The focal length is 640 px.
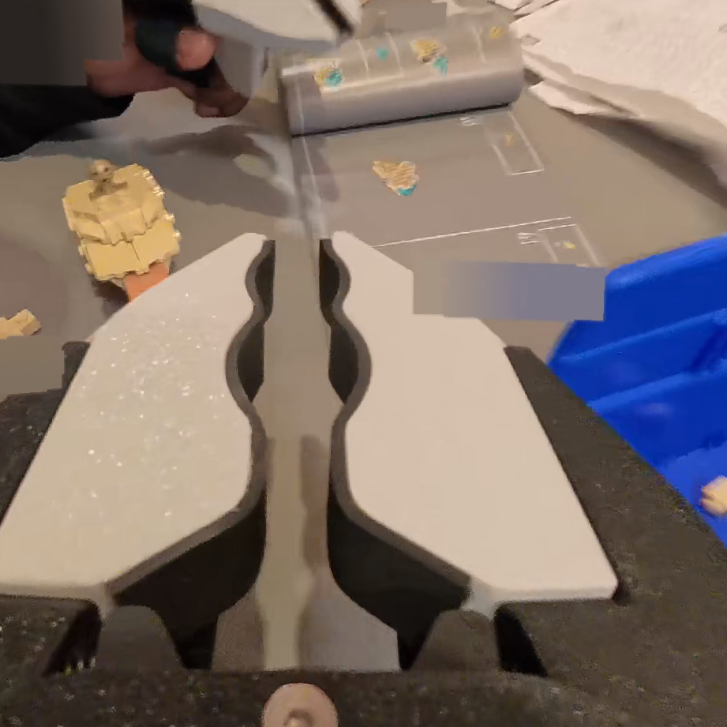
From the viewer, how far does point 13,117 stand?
0.32 meters

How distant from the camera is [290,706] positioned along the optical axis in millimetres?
55

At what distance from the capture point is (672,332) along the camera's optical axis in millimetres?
175

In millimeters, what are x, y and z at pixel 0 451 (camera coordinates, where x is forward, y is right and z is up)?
(74, -44, -10)

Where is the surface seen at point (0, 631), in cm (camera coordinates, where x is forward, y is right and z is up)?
(5.9, -3.4, -2.4)

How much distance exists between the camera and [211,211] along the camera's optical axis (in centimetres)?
31.4

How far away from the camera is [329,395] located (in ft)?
0.83

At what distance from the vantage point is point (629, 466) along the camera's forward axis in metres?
0.08

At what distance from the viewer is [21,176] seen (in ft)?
1.09

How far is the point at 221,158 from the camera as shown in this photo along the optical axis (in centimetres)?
33.7

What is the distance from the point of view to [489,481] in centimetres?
7.9
